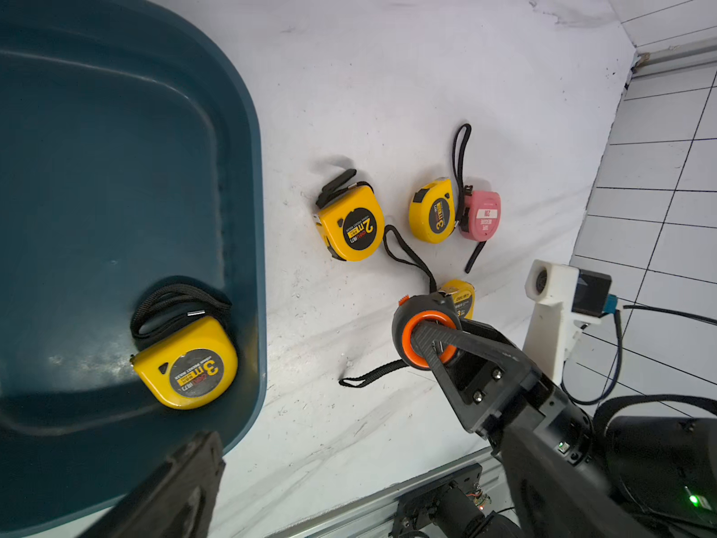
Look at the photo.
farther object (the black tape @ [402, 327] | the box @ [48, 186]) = black tape
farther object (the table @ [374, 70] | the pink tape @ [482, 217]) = pink tape
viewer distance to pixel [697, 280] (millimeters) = 525
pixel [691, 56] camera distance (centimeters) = 53
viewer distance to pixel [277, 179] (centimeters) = 24
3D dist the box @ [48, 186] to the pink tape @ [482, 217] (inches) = 15
